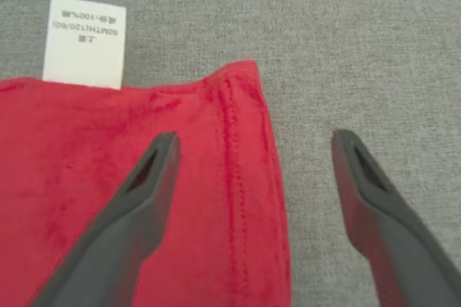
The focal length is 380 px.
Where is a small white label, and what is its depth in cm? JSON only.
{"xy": [88, 23], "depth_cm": 13.2}
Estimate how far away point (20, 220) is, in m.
0.131
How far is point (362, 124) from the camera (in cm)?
15.6
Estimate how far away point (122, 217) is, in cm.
7.8
